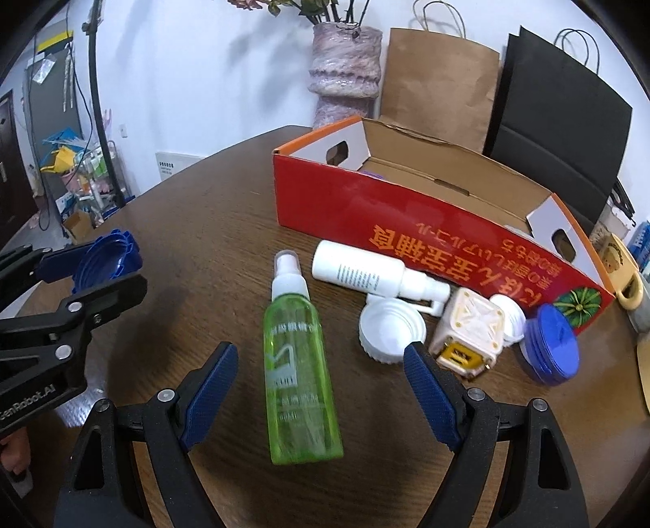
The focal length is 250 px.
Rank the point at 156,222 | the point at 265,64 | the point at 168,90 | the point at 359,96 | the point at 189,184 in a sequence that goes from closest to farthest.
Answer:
the point at 156,222 < the point at 189,184 < the point at 359,96 < the point at 265,64 < the point at 168,90

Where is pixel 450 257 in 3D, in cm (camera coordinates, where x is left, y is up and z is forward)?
(-9.4, 1.3, 16.5)

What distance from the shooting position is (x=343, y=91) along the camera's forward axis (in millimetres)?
332

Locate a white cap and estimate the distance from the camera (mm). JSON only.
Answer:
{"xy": [390, 333], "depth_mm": 136}

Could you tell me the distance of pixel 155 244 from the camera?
199 mm

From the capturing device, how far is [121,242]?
117 millimetres

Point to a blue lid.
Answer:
(552, 345)

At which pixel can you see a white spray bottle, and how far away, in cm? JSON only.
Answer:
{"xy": [365, 270], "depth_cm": 15.7}

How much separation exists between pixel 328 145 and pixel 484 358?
239mm

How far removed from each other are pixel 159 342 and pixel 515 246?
24.7cm

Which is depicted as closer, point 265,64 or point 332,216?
point 332,216

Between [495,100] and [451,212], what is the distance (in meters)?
0.35

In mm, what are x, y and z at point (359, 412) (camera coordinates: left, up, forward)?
(-20, -73, 118)

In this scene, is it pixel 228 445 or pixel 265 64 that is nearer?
pixel 228 445

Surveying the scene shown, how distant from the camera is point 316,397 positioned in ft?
0.32

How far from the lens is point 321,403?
9.5 centimetres

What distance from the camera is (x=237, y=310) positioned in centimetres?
15.8

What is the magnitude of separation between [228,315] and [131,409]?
101mm

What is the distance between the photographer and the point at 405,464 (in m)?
0.10

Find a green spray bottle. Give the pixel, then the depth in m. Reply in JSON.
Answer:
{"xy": [298, 377], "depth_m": 0.100}

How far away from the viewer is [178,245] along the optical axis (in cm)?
19.9
